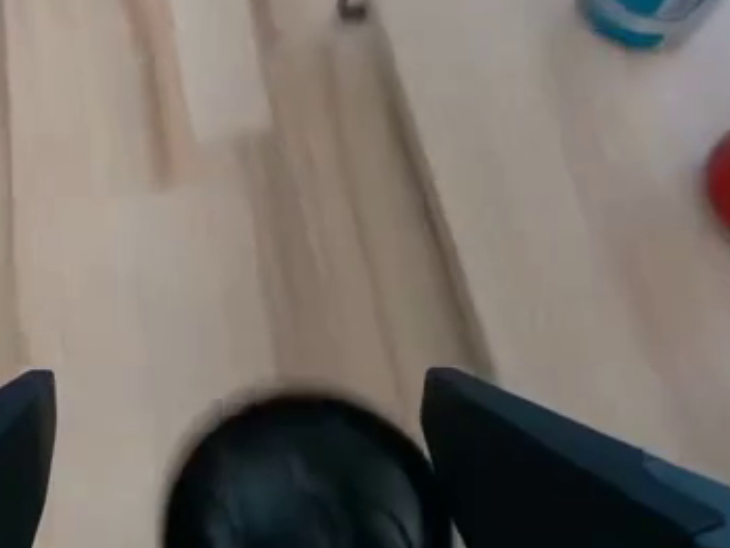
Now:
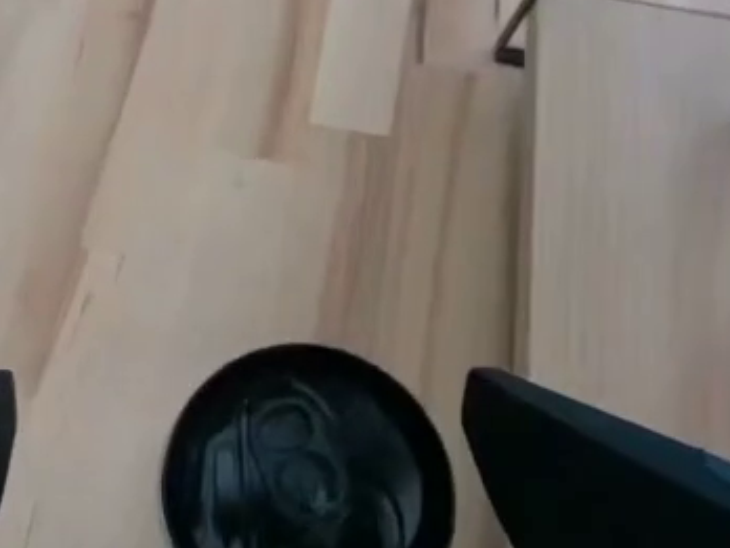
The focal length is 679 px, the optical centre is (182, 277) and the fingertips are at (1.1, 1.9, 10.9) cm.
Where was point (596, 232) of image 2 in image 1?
[490, 155]
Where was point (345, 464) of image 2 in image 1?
[336, 491]
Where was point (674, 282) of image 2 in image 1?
[572, 173]
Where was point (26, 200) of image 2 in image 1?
out of view
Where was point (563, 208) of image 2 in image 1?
[453, 145]
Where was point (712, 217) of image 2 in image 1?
[583, 103]
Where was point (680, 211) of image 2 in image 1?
[554, 108]
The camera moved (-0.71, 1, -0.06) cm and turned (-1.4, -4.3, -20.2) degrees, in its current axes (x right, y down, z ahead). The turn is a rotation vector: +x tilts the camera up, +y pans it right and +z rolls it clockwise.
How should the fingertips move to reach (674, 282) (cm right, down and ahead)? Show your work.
In image 1: (572, 173)
Lens distortion: small
With the camera's turn undone = (572, 173) rotated by (1.4, 4.3, 20.2) degrees = (659, 308)
Parallax in y = 308 - 282 = 26 px
Pixels from centre = 308 - 277 = 31 px
Depth = (focal length * move down - pixels from centre * move ahead) / parallax = (679 * 1 - 31 * (-0.06)) / 26 = (679 - (-1.86)) / 26 = 680.86 / 26 = 26.2 cm
Right of the camera ≈ 19.2 cm
Down from the camera ≈ 0.2 cm
From the fingertips = (right, down, depth) - fingertips = (19.2, 0.2, 26.2) - (1.1, 1.9, 10.9) = (18.1, -1.7, 15.3) cm
If I closed now, would that point be between the fingertips? no
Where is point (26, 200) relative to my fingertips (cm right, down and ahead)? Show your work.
In image 1: out of view, so can't triangulate
Depth ≈ 32.3 cm
Right of the camera = (x - centre x) * depth / focal length = (26 - 182) * 32.3 / 679 = -7.4 cm
Down from the camera = (y - centre y) * depth / focal length = (200 - 277) * 32.3 / 679 = -3.7 cm
From the fingertips = (right, down, depth) - fingertips = (-7.4, -3.7, 32.3) - (1.1, 1.9, 10.9) = (-8.5, -5.6, 21.4) cm
If I closed now, would that point be between the fingertips? no
